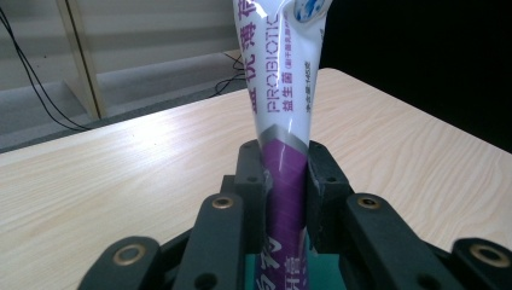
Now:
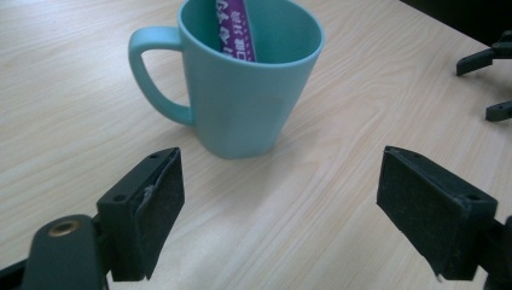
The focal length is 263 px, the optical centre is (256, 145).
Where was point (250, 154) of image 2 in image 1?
out of view
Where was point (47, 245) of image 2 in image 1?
on the gripper
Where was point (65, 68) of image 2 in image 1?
[45, 257]
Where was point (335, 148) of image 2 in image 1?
out of view
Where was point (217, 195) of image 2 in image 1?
out of view
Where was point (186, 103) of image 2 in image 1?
out of view
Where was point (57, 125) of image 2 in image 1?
out of view
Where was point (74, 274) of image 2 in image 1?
on the gripper
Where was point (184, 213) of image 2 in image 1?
out of view
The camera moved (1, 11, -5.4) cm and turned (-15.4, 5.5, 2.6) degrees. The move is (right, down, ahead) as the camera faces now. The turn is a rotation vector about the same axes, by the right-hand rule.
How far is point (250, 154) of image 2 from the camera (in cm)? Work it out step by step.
In image 1: out of view, so can't triangulate
Depth ~ 21.5 cm
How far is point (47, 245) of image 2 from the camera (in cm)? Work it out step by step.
In image 1: it moves with the camera, so can't triangulate
Depth ~ 5.6 cm
